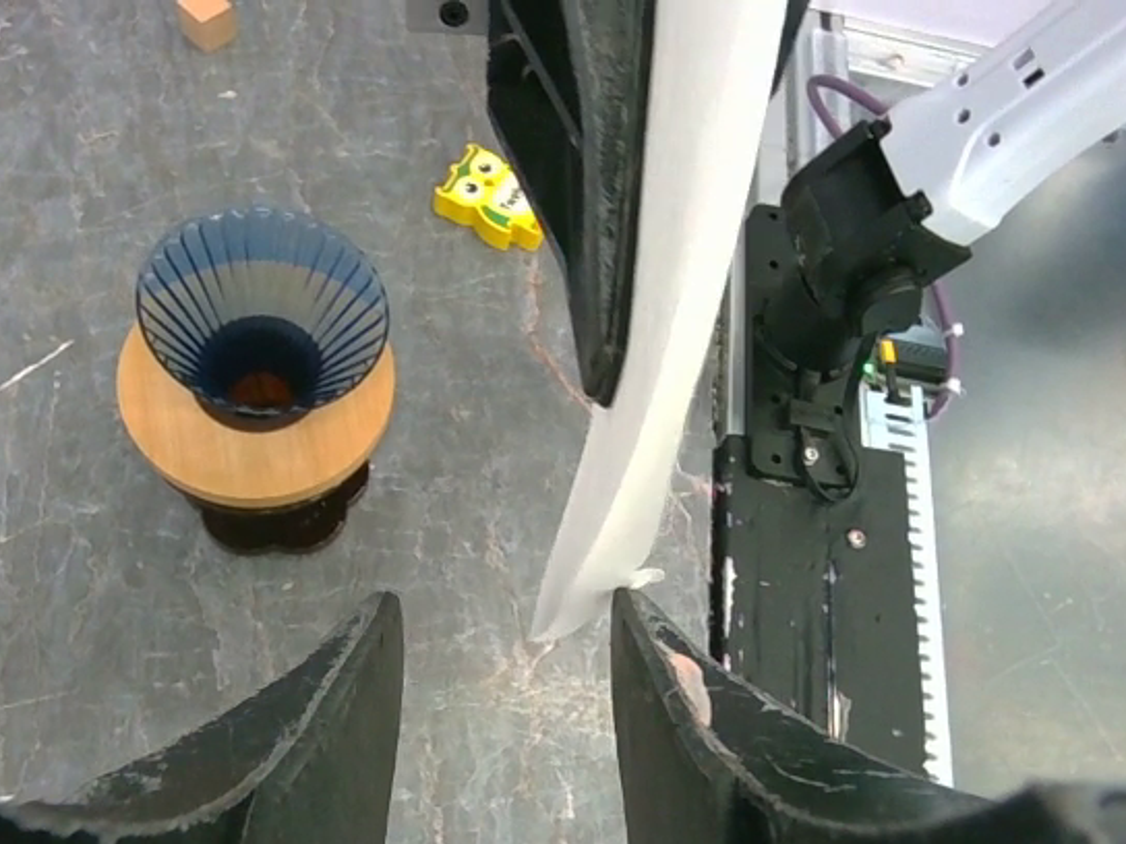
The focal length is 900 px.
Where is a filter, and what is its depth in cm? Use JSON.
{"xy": [259, 290], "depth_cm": 39.0}
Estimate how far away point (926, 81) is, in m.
0.68
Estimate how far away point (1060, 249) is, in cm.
63.1
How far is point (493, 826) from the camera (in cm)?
43.1
